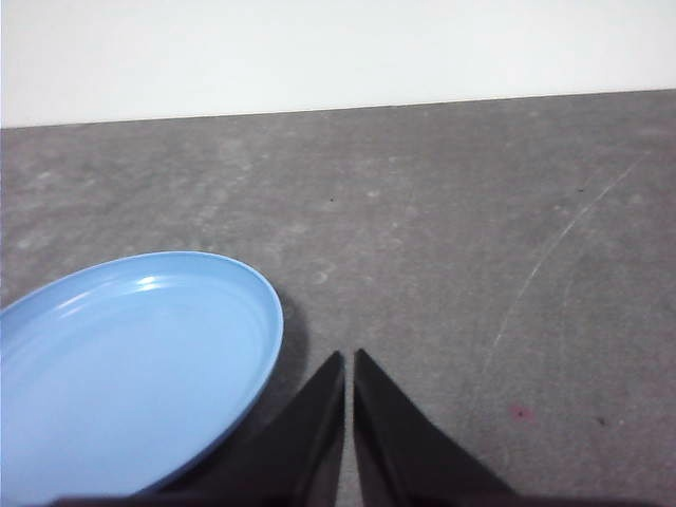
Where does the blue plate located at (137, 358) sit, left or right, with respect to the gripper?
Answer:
left
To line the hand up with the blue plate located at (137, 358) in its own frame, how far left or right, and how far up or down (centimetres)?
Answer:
left: 13.1 centimetres / down: 9.8 centimetres
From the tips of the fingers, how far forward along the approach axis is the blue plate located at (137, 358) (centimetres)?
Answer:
~15.0 centimetres
